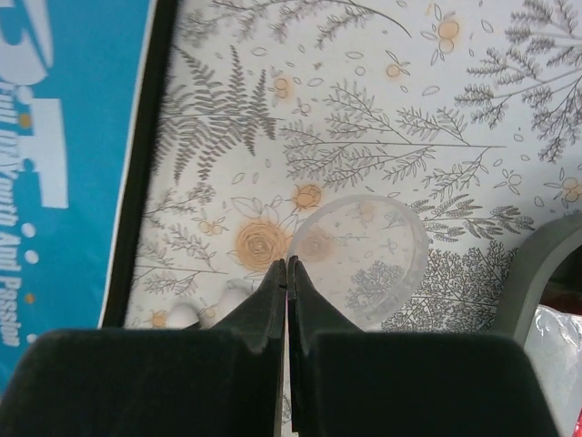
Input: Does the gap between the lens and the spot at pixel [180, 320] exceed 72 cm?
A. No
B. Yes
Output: A. No
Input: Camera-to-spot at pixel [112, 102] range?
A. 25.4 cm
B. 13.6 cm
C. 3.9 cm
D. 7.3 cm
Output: A. 25.4 cm
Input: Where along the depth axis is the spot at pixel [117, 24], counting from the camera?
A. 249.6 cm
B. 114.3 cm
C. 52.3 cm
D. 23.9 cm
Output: D. 23.9 cm
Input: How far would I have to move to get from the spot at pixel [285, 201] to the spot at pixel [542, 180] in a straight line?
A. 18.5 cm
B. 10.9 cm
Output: A. 18.5 cm
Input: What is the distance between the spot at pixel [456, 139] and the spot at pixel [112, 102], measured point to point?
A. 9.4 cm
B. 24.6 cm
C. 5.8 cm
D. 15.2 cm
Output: B. 24.6 cm
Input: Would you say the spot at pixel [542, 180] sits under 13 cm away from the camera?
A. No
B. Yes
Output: A. No
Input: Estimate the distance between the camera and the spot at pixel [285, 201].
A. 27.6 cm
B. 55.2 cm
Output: A. 27.6 cm
